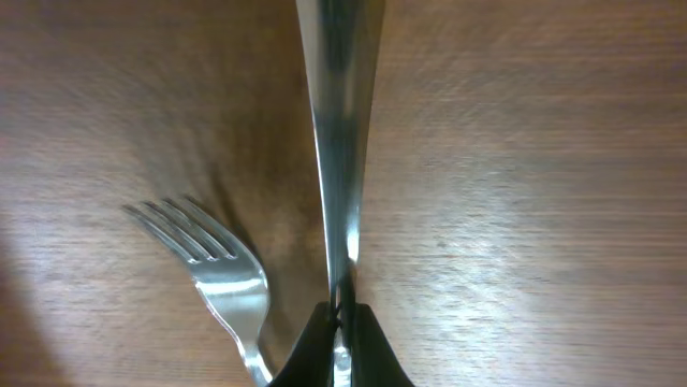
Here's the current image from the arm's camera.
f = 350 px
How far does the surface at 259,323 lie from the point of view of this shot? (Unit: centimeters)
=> 13.5 cm
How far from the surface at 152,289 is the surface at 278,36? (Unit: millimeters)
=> 104 mm
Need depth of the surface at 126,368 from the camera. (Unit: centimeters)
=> 15.4 cm
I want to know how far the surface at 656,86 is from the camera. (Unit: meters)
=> 0.089 m
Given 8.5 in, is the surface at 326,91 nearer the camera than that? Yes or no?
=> Yes
